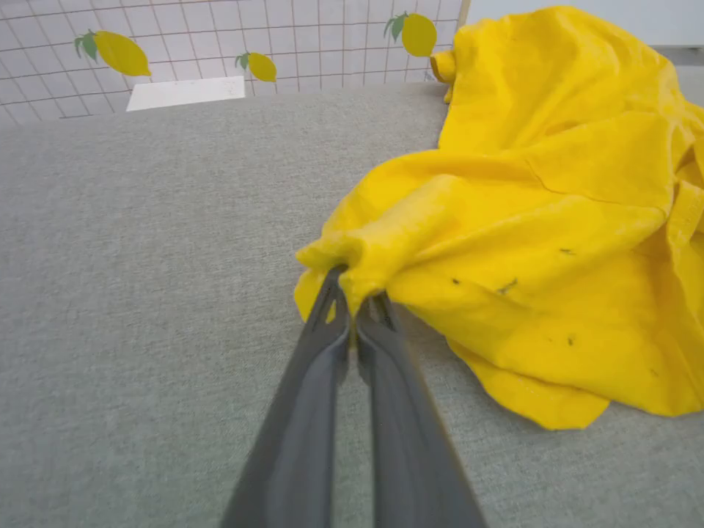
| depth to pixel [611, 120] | 192 mm |
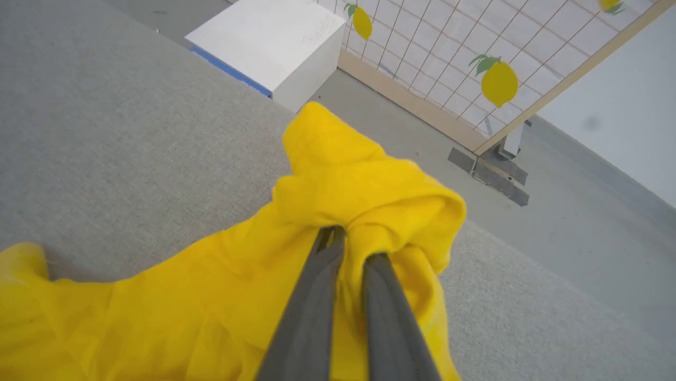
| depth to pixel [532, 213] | 682 mm |
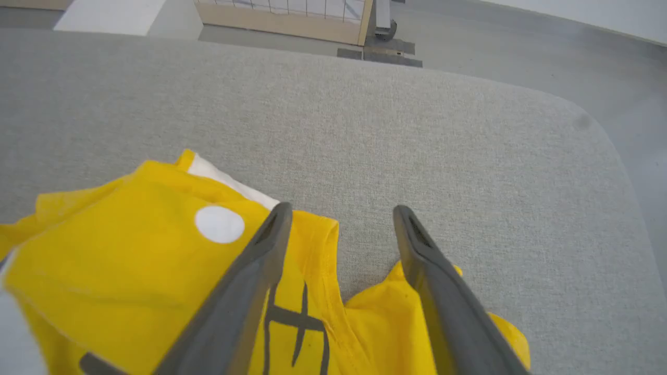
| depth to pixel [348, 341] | 151 mm |
